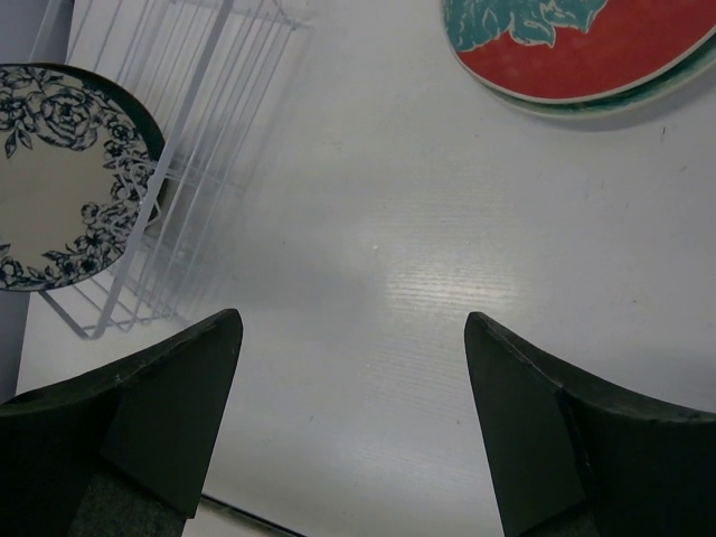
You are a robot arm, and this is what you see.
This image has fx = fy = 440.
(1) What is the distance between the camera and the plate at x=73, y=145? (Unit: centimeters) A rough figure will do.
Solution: ~43 centimetres
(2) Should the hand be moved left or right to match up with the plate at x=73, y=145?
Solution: left
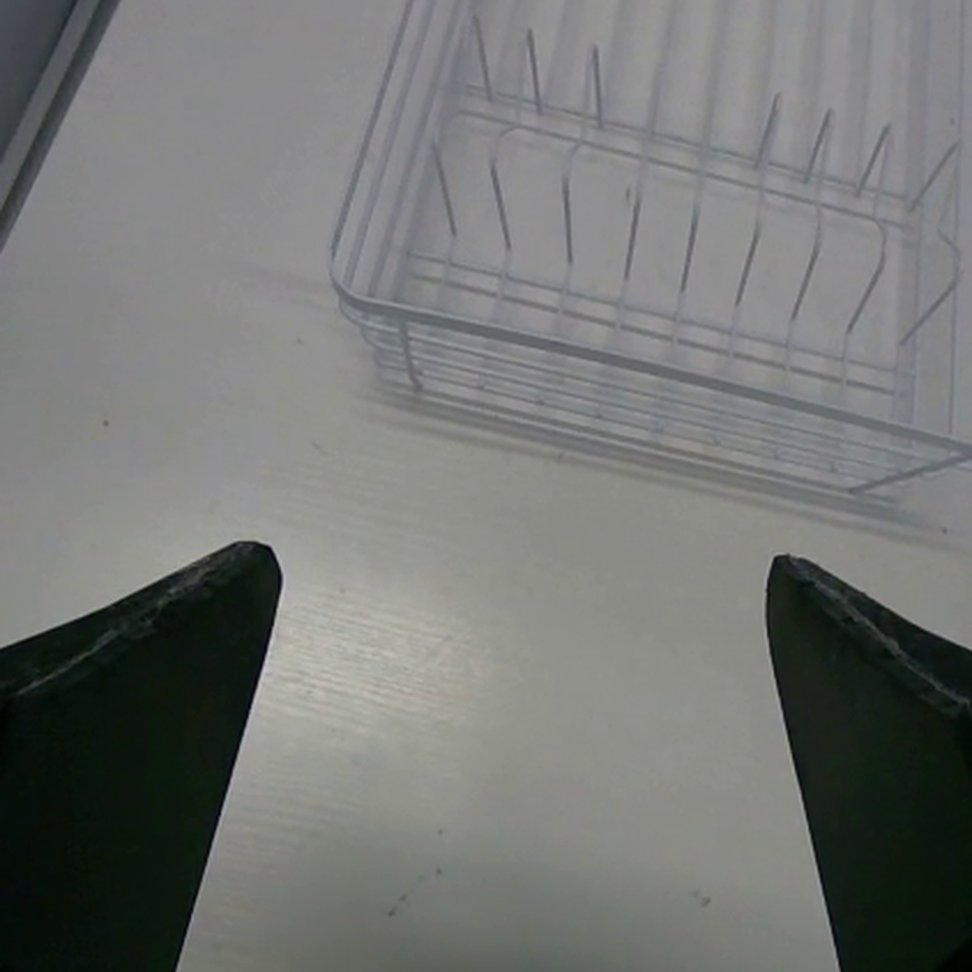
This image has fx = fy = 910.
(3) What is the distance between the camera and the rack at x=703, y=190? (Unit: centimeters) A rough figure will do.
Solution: ~51 centimetres
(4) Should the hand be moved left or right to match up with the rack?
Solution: right
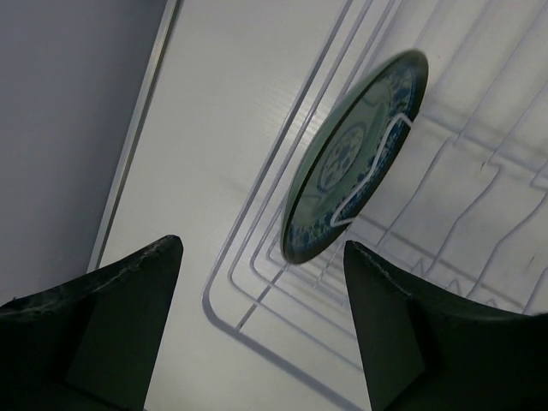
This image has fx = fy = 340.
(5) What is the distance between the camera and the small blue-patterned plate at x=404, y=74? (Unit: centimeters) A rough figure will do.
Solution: ~18 centimetres
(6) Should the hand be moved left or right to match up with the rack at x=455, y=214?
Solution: right
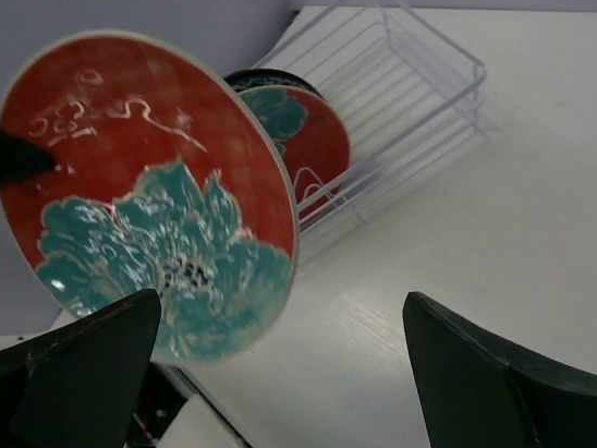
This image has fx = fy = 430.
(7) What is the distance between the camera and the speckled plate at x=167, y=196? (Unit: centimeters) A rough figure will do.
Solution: ~27 centimetres
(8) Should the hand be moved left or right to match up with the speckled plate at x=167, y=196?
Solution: left
